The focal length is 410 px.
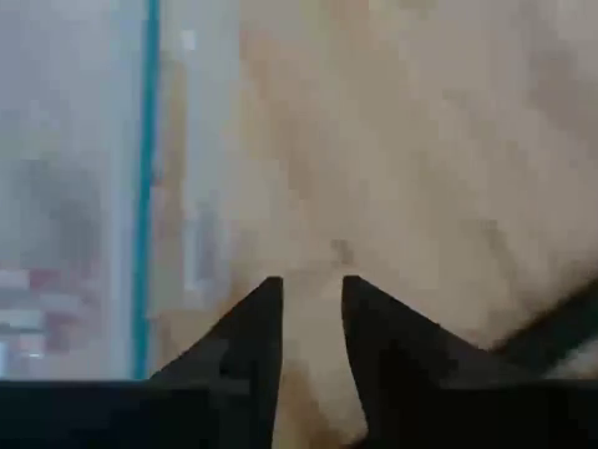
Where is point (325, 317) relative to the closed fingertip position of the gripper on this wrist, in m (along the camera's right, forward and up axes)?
(0.010, 0.118, -0.033)

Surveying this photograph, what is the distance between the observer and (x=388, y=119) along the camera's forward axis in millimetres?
241

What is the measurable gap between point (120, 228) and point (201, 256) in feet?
0.147

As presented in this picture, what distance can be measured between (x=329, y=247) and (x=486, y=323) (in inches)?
4.13

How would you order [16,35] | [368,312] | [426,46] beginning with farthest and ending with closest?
1. [426,46]
2. [16,35]
3. [368,312]

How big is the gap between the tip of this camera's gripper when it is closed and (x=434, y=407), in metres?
0.053

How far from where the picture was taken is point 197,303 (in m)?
0.216

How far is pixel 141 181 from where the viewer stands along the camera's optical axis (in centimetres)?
21.2

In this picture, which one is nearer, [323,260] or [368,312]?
[368,312]

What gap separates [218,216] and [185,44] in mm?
97

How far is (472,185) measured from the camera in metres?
0.246

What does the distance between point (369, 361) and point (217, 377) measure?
39mm

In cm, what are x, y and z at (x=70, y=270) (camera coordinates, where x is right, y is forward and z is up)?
(-11.9, 20.4, -2.4)

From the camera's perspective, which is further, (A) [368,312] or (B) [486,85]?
(B) [486,85]

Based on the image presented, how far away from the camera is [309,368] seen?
224 mm

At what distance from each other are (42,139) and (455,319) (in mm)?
249

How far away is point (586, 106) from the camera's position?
265mm

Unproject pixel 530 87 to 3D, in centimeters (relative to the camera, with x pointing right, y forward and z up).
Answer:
(14.4, 25.8, 8.5)

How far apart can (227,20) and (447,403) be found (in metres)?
0.227

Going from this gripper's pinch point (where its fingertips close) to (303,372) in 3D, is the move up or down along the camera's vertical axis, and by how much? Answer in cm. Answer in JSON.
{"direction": "down", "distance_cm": 6.3}

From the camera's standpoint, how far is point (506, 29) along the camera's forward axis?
0.842 ft

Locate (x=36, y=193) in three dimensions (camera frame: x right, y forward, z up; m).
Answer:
(-0.136, 0.201, 0.016)

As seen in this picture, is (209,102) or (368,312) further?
(209,102)

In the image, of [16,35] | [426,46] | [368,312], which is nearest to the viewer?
[368,312]

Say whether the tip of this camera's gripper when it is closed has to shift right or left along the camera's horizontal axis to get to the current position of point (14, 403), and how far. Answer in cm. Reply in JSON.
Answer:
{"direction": "left", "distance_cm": 2.9}

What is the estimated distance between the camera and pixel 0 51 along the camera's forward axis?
0.200 metres

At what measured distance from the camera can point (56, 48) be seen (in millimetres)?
205
